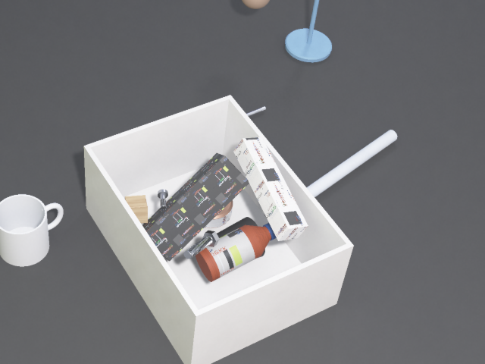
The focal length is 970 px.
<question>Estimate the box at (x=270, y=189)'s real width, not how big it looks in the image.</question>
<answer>0.2 feet.</answer>
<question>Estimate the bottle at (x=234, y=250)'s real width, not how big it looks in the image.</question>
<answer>0.2 feet.</answer>
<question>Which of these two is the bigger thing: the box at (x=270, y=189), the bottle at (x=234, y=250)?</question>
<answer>The box.</answer>
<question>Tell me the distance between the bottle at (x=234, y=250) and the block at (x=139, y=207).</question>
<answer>0.6 feet.</answer>
